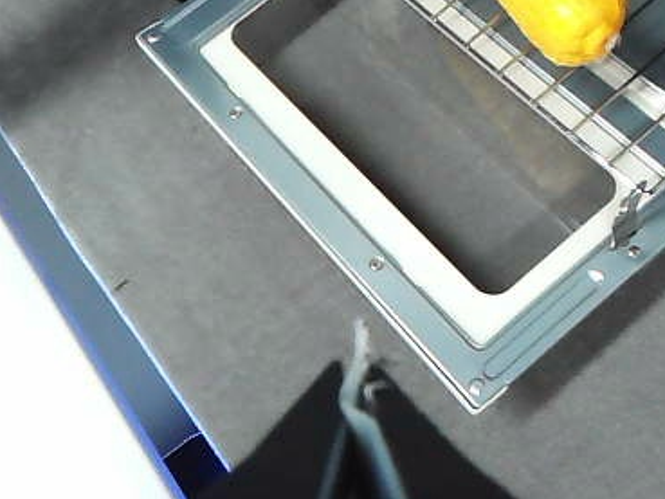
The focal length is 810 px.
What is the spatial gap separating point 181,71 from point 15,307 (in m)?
0.164

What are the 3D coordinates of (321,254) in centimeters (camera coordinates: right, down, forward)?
(-0.6, 0.3, 45.0)

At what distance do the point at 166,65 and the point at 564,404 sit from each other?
0.925ft

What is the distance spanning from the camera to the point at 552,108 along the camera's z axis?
41.3cm

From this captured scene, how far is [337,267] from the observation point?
0.446 meters

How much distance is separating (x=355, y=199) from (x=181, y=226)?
11.6 centimetres

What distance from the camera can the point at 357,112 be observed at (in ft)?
1.572

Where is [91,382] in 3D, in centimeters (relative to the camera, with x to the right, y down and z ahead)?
(-13.0, 7.2, 44.6)

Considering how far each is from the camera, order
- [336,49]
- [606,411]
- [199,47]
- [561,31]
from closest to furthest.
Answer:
[561,31], [606,411], [199,47], [336,49]

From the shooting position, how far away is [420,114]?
1.544ft

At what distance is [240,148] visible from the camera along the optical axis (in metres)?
0.431

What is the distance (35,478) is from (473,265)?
25.4 centimetres

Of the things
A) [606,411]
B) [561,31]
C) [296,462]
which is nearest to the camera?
[296,462]

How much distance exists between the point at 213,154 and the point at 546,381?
0.760 ft

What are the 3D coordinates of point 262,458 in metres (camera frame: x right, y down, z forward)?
(-0.008, 0.024, 0.096)

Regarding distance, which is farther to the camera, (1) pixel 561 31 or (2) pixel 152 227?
(2) pixel 152 227

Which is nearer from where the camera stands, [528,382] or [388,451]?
[388,451]

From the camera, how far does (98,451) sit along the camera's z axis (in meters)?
0.431

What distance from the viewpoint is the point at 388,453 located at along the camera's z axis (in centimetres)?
9.6

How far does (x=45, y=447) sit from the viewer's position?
1.433ft

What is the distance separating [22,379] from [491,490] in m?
0.411

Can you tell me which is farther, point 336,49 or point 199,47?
point 336,49

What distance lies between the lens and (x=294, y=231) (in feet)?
1.503
